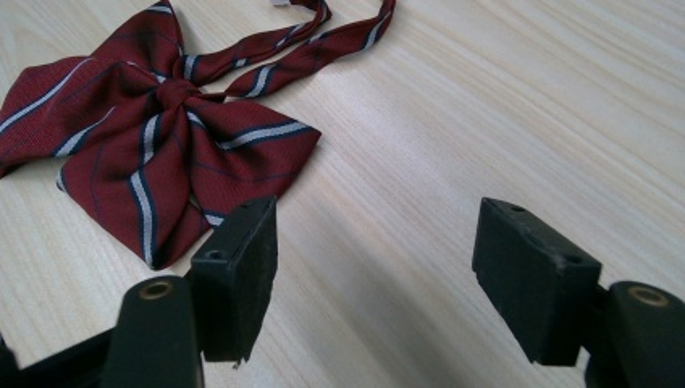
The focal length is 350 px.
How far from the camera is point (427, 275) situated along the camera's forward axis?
13.1 cm

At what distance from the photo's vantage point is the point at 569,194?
138 mm

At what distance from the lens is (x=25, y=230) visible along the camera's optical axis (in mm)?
152

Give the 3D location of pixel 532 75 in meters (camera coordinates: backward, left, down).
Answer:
(-0.158, -0.086, -0.054)

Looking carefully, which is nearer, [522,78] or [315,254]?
[315,254]

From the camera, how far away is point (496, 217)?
0.086 metres

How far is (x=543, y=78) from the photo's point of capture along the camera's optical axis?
0.515ft

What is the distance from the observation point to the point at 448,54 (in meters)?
0.166

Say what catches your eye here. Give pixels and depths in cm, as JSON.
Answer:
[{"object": "striped bow", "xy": [160, 138], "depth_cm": 14.7}]

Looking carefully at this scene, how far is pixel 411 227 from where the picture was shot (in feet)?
0.454

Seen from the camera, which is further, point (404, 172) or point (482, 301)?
point (404, 172)

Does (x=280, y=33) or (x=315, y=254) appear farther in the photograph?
(x=280, y=33)

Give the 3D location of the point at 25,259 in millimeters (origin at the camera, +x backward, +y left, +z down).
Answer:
(-147, 134, 28)

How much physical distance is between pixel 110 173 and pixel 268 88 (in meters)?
0.075

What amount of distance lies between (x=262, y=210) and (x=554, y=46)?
0.522ft

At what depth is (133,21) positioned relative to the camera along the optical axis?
17.7 centimetres

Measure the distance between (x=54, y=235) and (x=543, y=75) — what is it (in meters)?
0.227
